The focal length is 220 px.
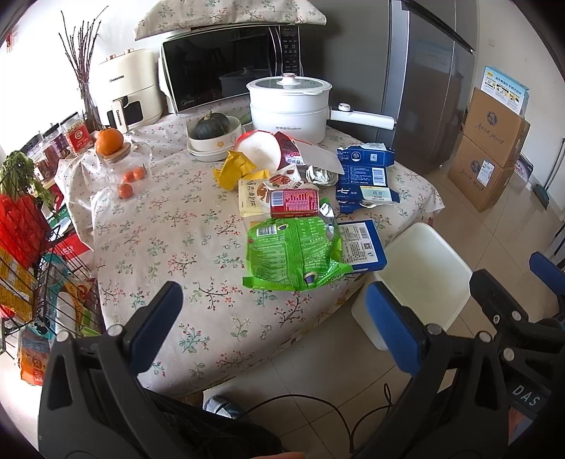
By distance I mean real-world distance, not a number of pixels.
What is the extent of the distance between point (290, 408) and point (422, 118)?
41.61 inches

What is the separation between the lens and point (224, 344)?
0.846ft

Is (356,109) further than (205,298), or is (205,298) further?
(356,109)

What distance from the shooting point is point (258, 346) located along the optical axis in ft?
0.867

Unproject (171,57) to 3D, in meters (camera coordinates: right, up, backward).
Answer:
(-0.284, 0.463, -0.429)

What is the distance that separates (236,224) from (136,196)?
12.24 inches

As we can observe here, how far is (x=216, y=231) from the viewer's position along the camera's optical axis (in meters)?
0.401

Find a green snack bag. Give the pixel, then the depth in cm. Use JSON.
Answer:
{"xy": [293, 254], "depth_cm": 31.6}

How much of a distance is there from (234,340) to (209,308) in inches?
2.46

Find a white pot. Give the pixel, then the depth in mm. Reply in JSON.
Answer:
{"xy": [288, 102], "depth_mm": 465}

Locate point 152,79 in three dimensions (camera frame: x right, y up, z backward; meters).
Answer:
(-0.402, 0.476, -0.525)

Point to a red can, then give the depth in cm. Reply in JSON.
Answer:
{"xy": [295, 207], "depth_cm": 37.1}

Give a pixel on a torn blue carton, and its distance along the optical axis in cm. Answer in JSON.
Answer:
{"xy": [367, 177], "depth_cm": 45.4}

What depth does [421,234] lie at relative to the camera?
44.9cm

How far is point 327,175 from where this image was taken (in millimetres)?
418

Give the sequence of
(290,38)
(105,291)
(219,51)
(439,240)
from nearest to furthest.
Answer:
(105,291) < (439,240) < (219,51) < (290,38)

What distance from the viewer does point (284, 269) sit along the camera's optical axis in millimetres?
294

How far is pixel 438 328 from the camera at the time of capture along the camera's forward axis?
62mm

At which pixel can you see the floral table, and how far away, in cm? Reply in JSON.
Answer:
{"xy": [170, 247], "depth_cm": 37.7}

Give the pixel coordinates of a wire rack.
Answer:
(25, 247)

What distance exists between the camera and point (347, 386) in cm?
43.0

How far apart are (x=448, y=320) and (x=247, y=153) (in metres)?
0.565

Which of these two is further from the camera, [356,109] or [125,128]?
[356,109]
